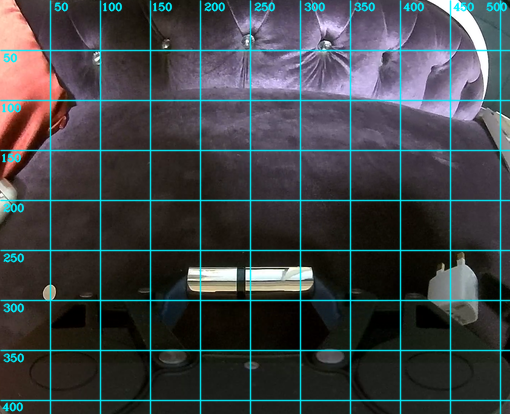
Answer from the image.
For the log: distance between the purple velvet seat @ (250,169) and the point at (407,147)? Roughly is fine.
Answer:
about 18cm
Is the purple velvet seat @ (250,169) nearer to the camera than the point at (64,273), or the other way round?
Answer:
the point at (64,273)
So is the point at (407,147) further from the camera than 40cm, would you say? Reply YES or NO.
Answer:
NO
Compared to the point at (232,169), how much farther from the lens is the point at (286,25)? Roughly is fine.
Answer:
about 5cm
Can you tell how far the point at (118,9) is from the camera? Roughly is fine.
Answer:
about 22cm
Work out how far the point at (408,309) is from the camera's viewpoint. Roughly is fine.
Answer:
about 8cm
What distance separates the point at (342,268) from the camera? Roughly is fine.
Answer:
about 17cm
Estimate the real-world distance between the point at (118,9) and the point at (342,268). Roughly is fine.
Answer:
about 35cm
